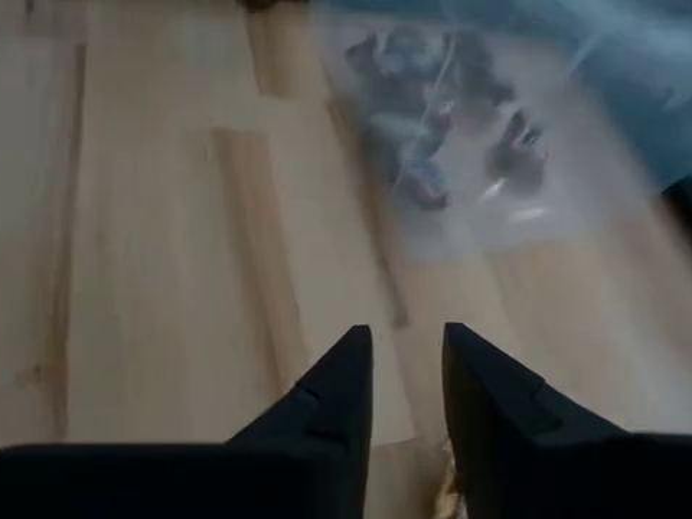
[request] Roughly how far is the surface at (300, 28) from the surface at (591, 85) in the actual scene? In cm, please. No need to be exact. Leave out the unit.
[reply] 26
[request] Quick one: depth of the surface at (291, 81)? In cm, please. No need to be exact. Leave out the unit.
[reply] 30
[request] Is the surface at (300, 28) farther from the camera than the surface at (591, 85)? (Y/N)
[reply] N
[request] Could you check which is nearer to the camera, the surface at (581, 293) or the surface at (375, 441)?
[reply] surface at (375, 441)
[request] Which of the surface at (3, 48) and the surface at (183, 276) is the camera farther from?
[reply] surface at (3, 48)
